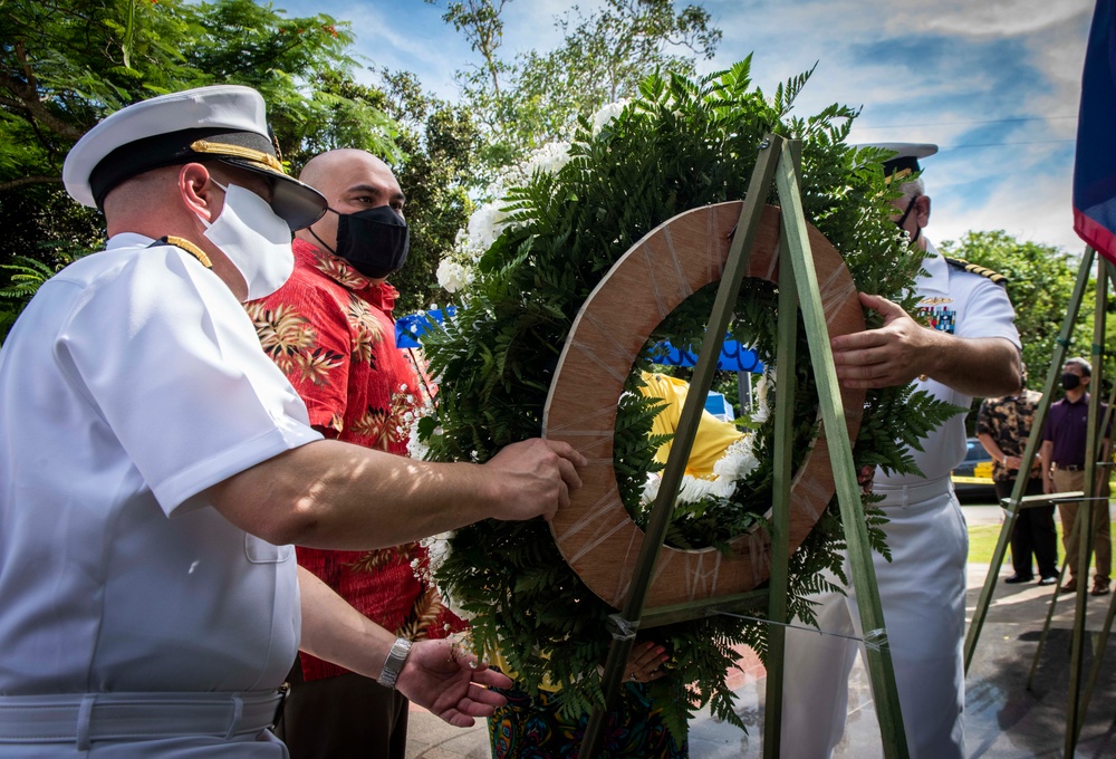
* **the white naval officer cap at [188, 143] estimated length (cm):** 27.7
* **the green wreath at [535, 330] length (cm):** 78.4
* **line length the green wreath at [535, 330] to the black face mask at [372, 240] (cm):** 63.9
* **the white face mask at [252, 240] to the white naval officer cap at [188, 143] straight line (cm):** 12.1
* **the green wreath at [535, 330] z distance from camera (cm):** 114.4
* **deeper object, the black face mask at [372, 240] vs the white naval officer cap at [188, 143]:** black face mask
